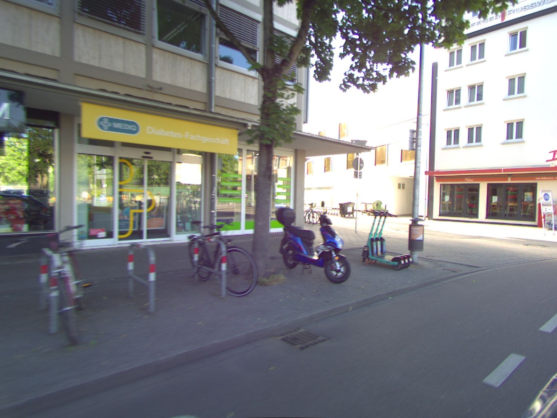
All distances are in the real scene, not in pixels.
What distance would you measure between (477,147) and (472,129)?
150 centimetres

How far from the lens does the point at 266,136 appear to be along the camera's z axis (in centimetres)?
536

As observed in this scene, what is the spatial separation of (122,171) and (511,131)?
23.6m

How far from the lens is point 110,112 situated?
6898 millimetres

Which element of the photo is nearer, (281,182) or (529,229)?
(281,182)

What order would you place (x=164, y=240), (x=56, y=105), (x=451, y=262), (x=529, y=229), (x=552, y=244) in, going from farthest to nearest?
(x=529, y=229) > (x=552, y=244) > (x=164, y=240) > (x=451, y=262) > (x=56, y=105)

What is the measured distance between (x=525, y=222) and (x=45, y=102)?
2536 cm

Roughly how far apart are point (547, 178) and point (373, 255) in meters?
19.6

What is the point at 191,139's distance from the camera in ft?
26.4

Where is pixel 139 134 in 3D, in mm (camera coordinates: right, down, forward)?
(-2918, -1500, 7282)

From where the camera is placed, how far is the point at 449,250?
9690 mm

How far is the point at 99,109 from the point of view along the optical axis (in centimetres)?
678

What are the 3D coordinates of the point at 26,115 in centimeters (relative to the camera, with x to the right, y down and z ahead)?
(-520, -185, 722)

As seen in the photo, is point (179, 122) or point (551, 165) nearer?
point (179, 122)

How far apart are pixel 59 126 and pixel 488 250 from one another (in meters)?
11.4

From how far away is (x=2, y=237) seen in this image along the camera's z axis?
7.20 metres

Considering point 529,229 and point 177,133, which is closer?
point 177,133

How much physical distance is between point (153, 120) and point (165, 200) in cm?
291

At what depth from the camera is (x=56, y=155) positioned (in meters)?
7.66

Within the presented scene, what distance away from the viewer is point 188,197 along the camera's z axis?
417 inches

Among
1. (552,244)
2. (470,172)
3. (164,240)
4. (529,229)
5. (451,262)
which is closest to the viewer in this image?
(451,262)

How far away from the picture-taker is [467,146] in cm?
2434

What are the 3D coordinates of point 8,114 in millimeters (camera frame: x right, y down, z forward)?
(-4568, -1550, 5933)
